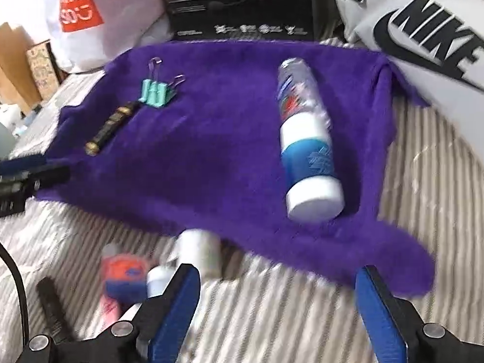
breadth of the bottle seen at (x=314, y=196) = 3.6 centimetres
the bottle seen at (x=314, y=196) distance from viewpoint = 18.6 centimetres
